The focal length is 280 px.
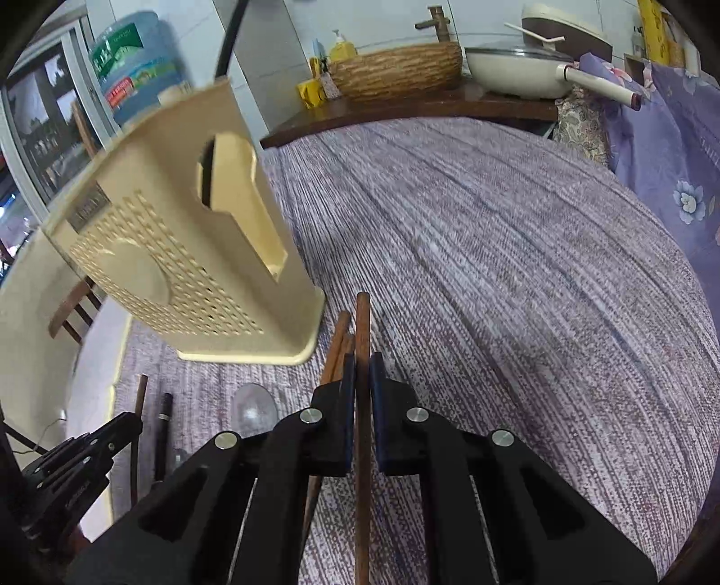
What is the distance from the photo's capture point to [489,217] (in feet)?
0.675

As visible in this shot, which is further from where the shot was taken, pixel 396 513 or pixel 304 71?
pixel 304 71

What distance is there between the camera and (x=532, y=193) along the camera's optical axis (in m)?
0.213

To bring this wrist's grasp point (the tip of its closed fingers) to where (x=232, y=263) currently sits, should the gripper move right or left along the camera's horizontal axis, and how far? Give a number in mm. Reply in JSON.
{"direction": "left", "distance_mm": 55}

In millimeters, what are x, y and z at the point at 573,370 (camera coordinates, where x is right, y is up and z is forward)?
(116, -44, 114)

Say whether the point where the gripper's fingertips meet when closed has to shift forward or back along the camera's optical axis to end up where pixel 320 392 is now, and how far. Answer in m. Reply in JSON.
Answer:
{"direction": "back", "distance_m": 0.041}

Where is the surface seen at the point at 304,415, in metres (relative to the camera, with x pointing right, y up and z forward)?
(-0.016, -0.037, 0.075)

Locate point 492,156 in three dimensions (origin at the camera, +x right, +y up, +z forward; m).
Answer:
(0.155, 0.158, 0.273)

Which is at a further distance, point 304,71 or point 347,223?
point 304,71

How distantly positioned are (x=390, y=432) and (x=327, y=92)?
1045mm

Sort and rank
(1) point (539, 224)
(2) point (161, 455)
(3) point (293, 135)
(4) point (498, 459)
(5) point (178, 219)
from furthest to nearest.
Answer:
(3) point (293, 135)
(1) point (539, 224)
(2) point (161, 455)
(5) point (178, 219)
(4) point (498, 459)

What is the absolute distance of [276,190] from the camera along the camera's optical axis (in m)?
0.349

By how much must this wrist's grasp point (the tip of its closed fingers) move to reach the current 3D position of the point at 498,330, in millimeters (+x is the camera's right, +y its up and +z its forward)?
(78, 14, 15)

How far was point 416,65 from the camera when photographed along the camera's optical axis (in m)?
0.469

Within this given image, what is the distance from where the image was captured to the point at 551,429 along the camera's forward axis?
0.328ft

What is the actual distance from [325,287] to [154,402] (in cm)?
17.9

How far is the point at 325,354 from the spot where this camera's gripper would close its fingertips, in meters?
0.043

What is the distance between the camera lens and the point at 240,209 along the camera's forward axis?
0.363 ft

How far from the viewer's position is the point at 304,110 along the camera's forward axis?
80.8cm

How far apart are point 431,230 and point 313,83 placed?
35.26 inches

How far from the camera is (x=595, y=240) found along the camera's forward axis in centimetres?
16.0

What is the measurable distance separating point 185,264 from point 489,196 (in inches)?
9.48

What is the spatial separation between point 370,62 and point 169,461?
2.447 ft

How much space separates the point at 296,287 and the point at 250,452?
10.7 cm

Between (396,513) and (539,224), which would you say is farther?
(539,224)

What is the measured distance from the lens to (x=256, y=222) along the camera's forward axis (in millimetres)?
124

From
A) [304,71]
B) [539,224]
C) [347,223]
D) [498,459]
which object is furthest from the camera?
[304,71]
